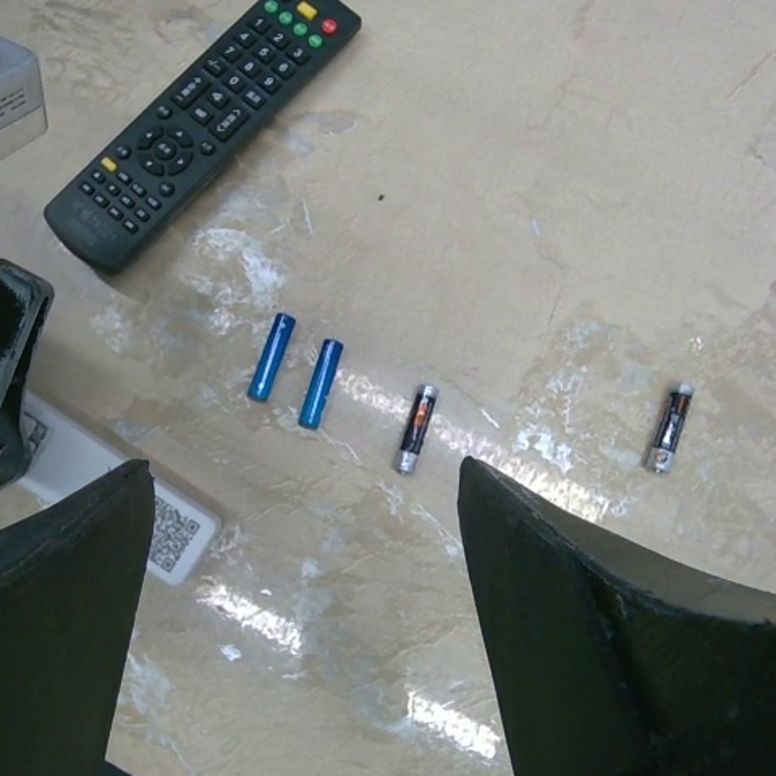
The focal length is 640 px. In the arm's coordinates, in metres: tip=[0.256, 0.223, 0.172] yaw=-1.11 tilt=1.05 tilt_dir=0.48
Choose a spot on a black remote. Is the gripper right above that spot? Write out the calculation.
Black remote: pixel (138, 185)
Spot straight below the gripper: (324, 492)
Offset right in the image ≈ -0.086 m
Offset up in the image ≈ 0.144 m
Image right, in the arm's axes = (cos(yaw), sin(yaw)) = (cos(-1.11), sin(-1.11)) = (0.445, -0.896)
Image up, in the arm's axes = (-sin(yaw), cos(yaw)) = (0.896, 0.445)
Move = offset right * image right + offset up * image up = -0.086 * (0.445, -0.896) + 0.144 * (0.896, 0.445) = (0.091, 0.141) m
New position = tip + move = (0.256, 0.223) + (0.091, 0.141) = (0.347, 0.364) m
Length of the move = sqrt(0.091^2 + 0.141^2) = 0.168 m
Lined up (within 0.02 m)? 0.168 >= 0.02, so no
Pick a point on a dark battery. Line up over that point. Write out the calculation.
Dark battery: pixel (421, 413)
Spot straight below the gripper: (324, 492)
Offset right in the image ≈ 0.046 m
Offset up in the image ≈ 0.037 m
Image right, in the arm's axes = (cos(yaw), sin(yaw)) = (cos(-1.11), sin(-1.11)) = (0.445, -0.896)
Image up, in the arm's axes = (-sin(yaw), cos(yaw)) = (0.896, 0.445)
Move = offset right * image right + offset up * image up = 0.046 * (0.445, -0.896) + 0.037 * (0.896, 0.445) = (0.054, -0.025) m
New position = tip + move = (0.256, 0.223) + (0.054, -0.025) = (0.310, 0.198) m
Length of the move = sqrt(0.054^2 + (-0.025)^2) = 0.060 m
Lined up to begin with (within 0.02 m)? 0.060 >= 0.02, so no
